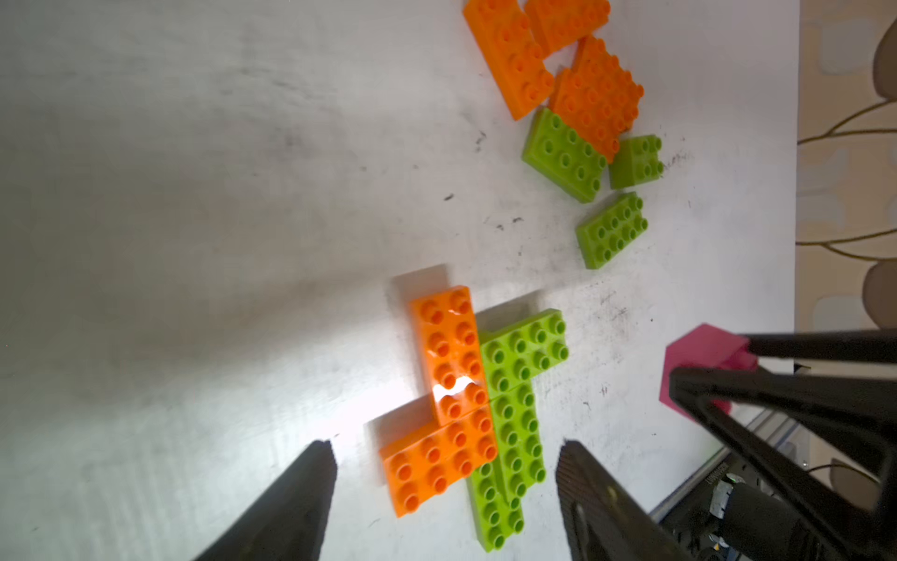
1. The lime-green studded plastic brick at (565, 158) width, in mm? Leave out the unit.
31
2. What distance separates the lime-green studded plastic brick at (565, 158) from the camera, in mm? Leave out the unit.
200
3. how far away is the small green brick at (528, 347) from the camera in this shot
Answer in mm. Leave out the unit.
181
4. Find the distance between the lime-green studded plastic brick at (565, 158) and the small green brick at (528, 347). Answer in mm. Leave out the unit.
115
